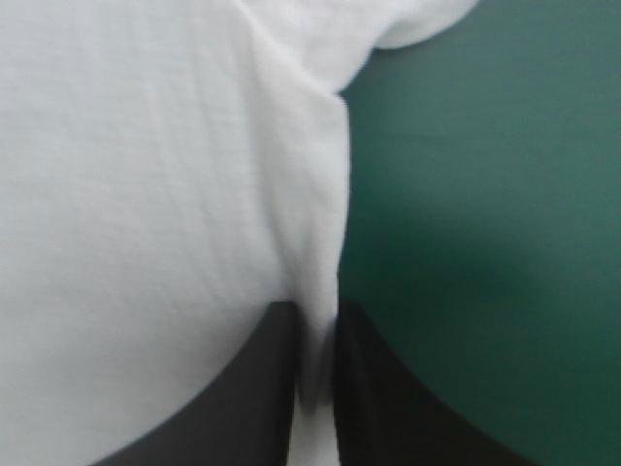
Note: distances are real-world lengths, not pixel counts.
* **distance between the spot at 484,170 and the spot at 433,67:** 2.5 centimeters
* **distance between the spot at 490,324 and the spot at 245,327:** 5.9 centimeters
* **distance between the spot at 147,289 and the spot at 174,337:** 1.4 centimeters
* **camera range to the spot at 174,337:** 11.6 centimeters
* **the spot at 245,327 distance from viewpoint:** 11.4 centimeters
* **distance from camera to the spot at 147,289:** 11.3 centimeters
* **the spot at 433,67 camera range:** 10.1 centimeters
